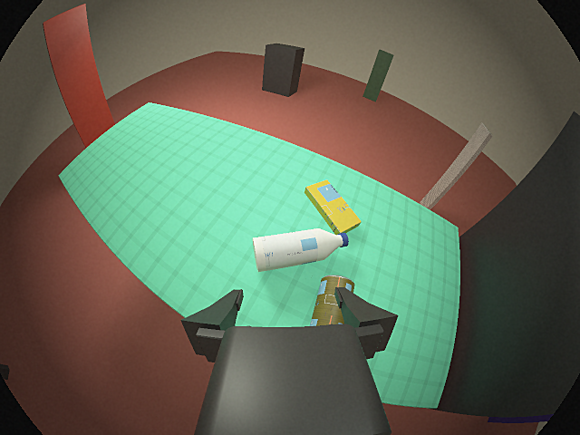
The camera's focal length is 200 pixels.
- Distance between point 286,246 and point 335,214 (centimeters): 17
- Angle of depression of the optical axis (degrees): 56
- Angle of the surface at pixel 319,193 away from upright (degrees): 90
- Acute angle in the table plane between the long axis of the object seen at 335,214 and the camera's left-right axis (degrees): 60
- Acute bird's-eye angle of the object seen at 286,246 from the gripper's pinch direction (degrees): 12
